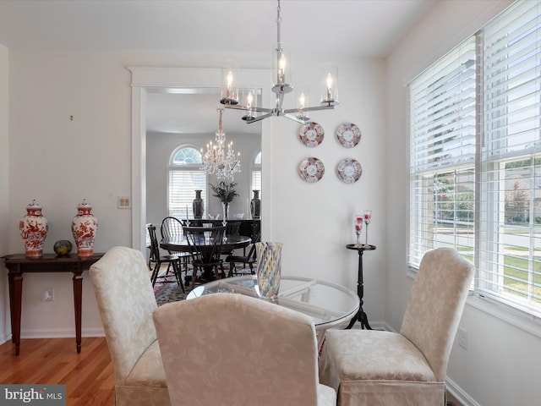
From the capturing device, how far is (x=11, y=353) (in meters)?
2.62

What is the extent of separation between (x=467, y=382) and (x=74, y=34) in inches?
152

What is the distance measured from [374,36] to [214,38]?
4.49 feet

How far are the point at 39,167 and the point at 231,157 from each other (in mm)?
3320

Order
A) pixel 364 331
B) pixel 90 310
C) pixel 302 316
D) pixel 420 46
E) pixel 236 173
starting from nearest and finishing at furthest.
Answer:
pixel 302 316, pixel 364 331, pixel 420 46, pixel 90 310, pixel 236 173

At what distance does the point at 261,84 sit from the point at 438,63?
1510 millimetres

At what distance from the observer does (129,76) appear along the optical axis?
2.98 m

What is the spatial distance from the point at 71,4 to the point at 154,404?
2.61 metres

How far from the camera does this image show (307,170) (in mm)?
3049

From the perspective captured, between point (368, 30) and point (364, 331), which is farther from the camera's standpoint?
point (368, 30)

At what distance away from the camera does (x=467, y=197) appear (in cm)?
197

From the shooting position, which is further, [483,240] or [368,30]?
[368,30]

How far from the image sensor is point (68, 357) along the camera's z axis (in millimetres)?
2553

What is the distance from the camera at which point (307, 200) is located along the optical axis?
3.07 metres

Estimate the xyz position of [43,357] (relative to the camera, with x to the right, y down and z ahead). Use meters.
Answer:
(-1.83, 1.25, 2.55)

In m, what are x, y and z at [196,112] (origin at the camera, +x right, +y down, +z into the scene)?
(-1.25, -1.53, 5.35)

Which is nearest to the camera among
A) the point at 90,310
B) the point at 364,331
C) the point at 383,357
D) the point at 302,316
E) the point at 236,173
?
the point at 302,316

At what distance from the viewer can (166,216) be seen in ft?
22.7

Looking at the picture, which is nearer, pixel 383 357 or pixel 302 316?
pixel 302 316

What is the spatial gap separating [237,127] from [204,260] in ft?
10.5

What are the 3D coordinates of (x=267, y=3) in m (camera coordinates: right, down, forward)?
(-0.02, -1.39, 2.21)

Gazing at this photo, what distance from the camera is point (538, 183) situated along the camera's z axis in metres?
1.46

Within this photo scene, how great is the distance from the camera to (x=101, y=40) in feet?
9.05
